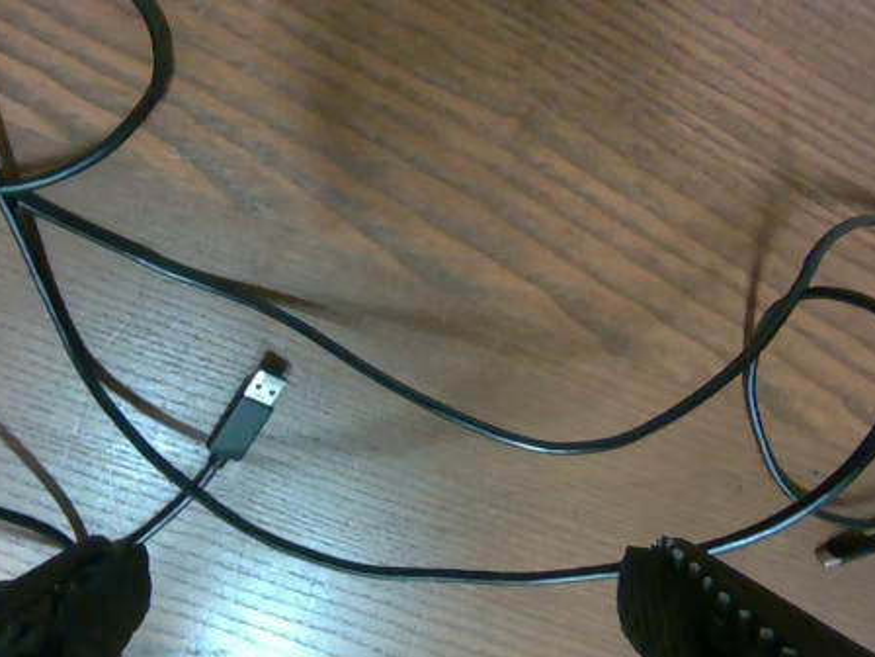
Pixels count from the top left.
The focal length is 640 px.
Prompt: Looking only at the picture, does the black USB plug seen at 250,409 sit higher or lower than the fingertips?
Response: In the picture, the black USB plug seen at 250,409 appears higher than the fingertips.

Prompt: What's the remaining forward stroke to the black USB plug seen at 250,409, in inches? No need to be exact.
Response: Looking down the gripper's axis, the fingertips are behind the black USB plug seen at 250,409 by 6 inches.

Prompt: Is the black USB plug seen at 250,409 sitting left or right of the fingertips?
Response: Horizontally, the black USB plug seen at 250,409 is offset from the gripper to the left.

